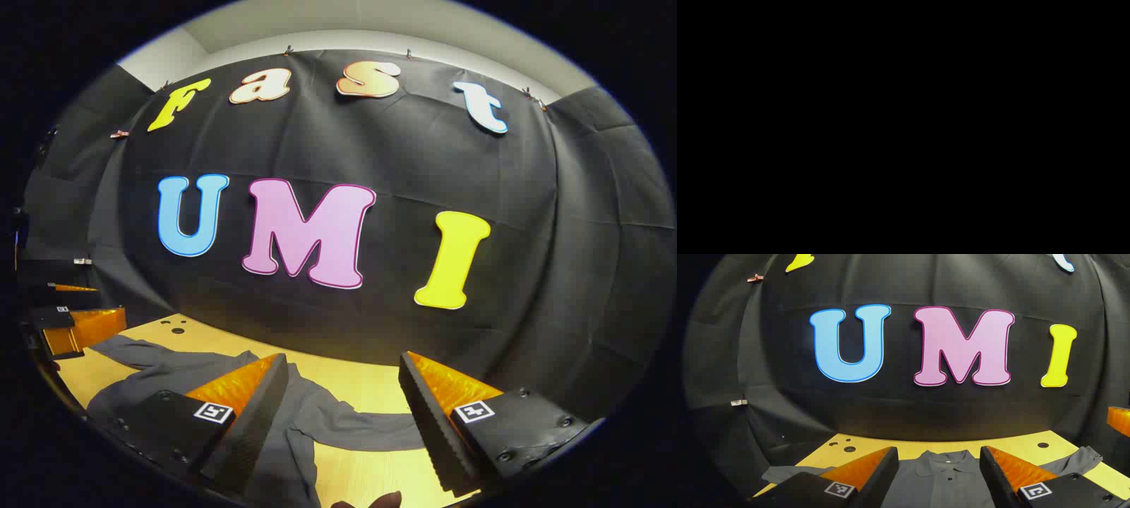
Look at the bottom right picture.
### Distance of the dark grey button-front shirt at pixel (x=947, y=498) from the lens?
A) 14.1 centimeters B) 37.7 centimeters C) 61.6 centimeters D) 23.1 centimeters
B

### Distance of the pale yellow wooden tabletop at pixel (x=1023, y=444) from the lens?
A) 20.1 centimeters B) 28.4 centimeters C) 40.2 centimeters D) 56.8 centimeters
D

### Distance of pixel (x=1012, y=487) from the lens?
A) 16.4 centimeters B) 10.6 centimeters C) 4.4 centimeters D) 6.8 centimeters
D

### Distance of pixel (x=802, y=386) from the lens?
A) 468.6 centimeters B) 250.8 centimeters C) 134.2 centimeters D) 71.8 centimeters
D

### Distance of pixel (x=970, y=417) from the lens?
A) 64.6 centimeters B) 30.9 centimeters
A

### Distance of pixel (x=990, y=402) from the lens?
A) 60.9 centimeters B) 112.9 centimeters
A

